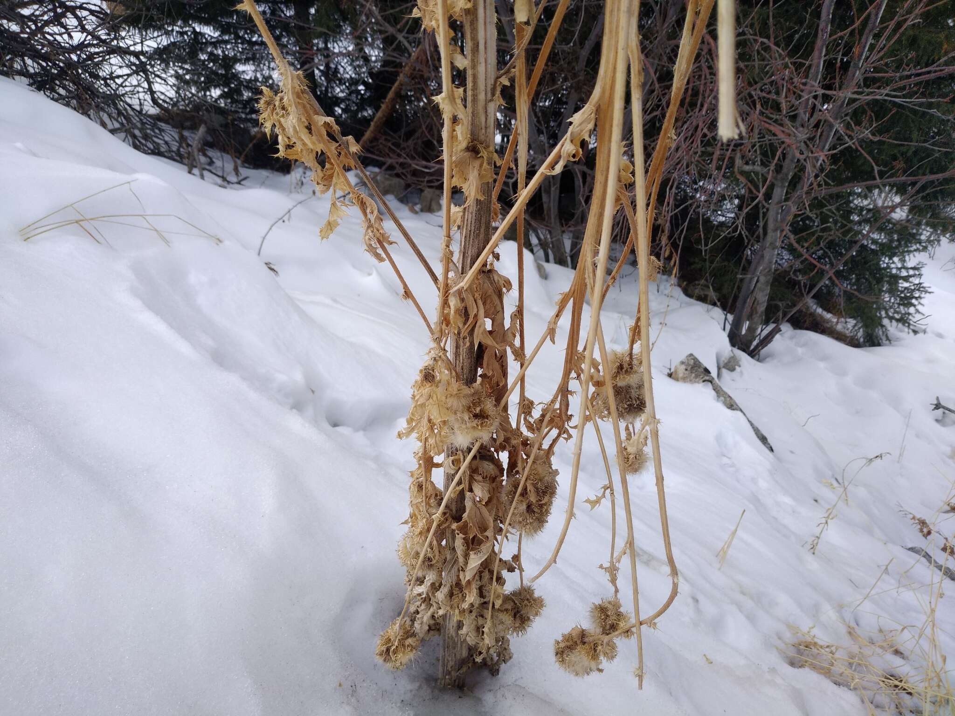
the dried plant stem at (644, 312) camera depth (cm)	50
